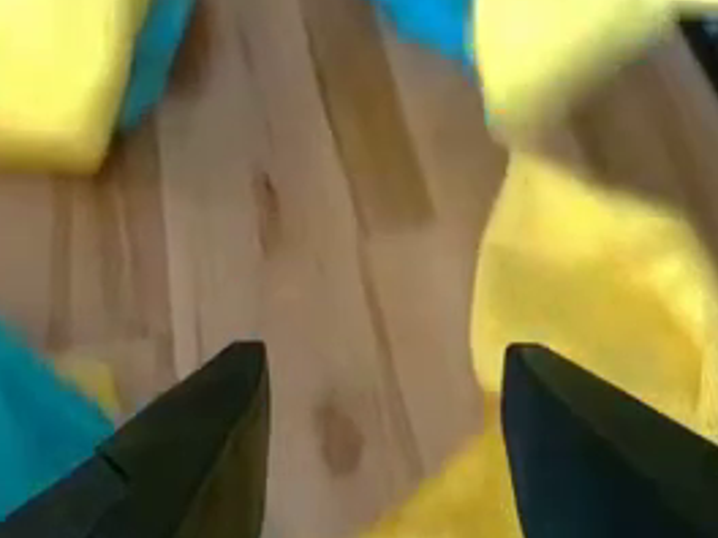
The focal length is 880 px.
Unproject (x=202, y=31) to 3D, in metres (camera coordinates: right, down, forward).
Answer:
(-0.090, -0.137, 0.497)

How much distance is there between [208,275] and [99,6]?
13.7 centimetres

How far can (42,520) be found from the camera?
63 mm

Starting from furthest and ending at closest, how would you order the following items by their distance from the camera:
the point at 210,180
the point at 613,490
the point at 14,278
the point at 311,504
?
the point at 210,180 → the point at 14,278 → the point at 311,504 → the point at 613,490

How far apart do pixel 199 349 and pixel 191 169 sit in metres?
0.102

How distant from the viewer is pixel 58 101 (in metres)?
0.405

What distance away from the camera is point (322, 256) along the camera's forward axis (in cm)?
42.2

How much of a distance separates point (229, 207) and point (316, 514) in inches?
6.18

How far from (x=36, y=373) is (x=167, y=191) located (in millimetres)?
134

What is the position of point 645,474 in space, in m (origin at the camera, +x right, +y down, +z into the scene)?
(0.023, 0.017, 0.074)

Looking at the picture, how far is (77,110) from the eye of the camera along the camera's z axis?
1.321 feet

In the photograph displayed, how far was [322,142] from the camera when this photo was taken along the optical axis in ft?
1.512

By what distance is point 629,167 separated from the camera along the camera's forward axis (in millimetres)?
473

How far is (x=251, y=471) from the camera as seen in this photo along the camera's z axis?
0.294 feet

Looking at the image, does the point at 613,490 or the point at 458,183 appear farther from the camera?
the point at 458,183

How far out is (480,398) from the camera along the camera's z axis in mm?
390

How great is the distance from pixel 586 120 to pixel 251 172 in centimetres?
18.8

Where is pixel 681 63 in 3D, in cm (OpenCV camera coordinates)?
(18.9, -12.1, 52.4)

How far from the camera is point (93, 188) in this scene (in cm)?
42.9

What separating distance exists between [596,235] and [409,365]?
104 millimetres

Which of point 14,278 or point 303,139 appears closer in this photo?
point 14,278

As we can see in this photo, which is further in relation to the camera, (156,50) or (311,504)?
(156,50)

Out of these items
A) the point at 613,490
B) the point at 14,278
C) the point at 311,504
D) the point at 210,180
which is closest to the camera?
the point at 613,490
